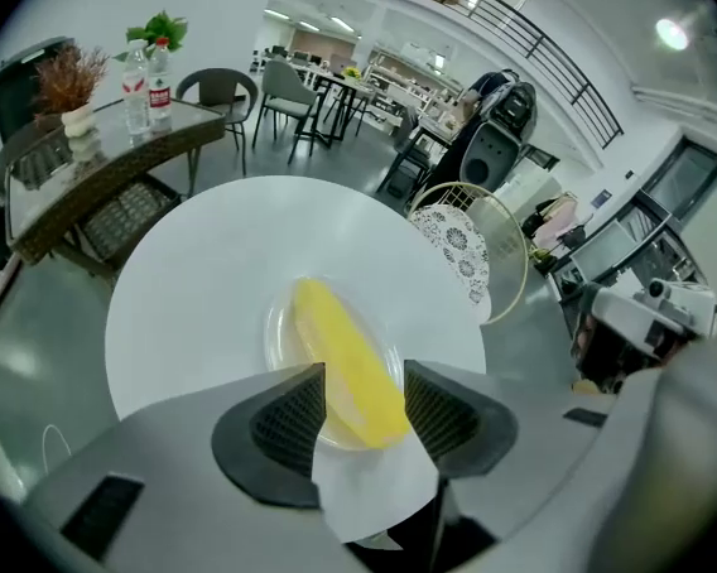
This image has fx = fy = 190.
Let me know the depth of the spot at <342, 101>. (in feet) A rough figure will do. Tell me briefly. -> It's 5 feet away.
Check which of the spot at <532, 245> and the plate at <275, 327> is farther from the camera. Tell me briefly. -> The spot at <532, 245> is more distant.
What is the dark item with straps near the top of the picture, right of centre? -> A backpack
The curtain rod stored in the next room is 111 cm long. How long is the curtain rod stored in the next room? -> 111 cm
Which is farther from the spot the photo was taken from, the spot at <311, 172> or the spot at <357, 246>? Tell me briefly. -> It would be the spot at <311, 172>.
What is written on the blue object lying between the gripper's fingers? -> The object between the gripper's fingers is yellow, not blue, and no writing can be seen on it.
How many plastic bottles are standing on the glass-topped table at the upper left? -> There are two bottles on that table.
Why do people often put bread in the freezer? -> Freezing slows mould and staling, so the bread keeps for longer.
